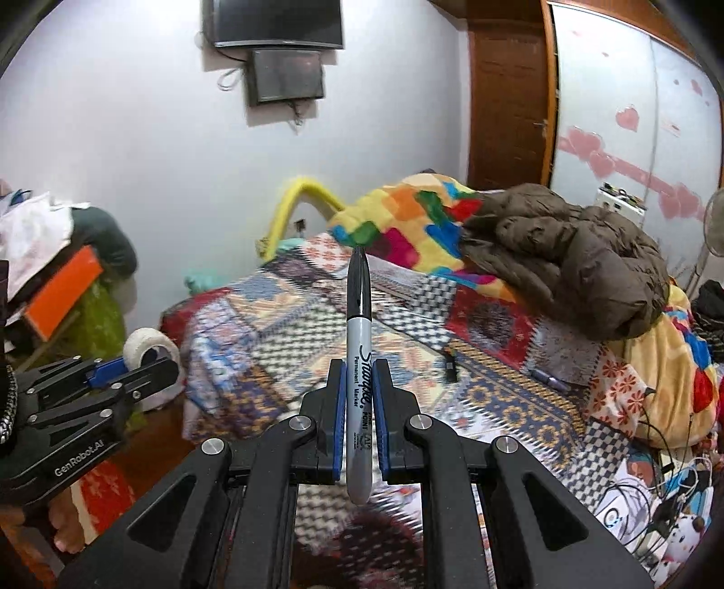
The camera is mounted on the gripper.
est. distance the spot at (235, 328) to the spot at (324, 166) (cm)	124.1
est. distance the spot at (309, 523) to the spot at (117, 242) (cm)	101.4
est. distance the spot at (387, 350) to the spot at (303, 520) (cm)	34.0
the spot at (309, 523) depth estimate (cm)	32.8
